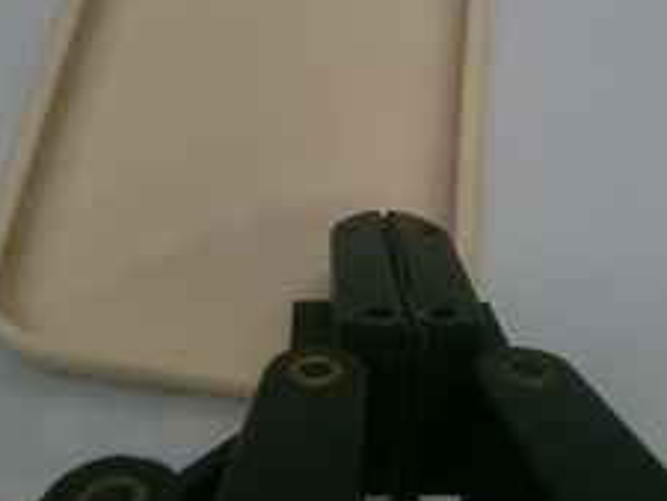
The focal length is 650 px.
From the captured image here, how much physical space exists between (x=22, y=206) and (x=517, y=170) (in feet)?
0.309

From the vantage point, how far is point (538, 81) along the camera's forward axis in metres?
0.135

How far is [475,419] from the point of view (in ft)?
0.227

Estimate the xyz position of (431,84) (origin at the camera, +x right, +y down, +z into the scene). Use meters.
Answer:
(0.020, -0.034, 0.133)

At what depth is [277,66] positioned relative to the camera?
0.429 ft

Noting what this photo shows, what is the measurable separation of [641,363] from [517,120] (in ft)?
0.171

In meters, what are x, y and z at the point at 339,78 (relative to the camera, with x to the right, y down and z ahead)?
(0.001, -0.035, 0.131)

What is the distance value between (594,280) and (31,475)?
0.103 meters

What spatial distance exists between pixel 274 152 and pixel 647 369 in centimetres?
7.9

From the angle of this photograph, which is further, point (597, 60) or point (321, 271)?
point (597, 60)

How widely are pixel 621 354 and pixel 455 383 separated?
5.9cm

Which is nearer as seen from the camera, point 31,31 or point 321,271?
point 321,271

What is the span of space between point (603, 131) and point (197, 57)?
0.278 feet

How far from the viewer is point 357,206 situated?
0.113 m

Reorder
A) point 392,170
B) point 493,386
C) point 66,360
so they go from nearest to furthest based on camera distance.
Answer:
point 493,386
point 66,360
point 392,170

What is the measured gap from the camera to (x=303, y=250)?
0.106 m

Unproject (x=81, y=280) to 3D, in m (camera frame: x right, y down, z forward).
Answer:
(-0.040, 0.005, 0.102)

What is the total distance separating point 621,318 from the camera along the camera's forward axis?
0.120 m

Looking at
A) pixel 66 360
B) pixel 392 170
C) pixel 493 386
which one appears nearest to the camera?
pixel 493 386

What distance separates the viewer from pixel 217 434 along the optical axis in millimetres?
101

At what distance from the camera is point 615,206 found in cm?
12.7

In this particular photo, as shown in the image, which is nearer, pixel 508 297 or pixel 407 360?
pixel 407 360

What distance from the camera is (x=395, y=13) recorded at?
5.41 inches
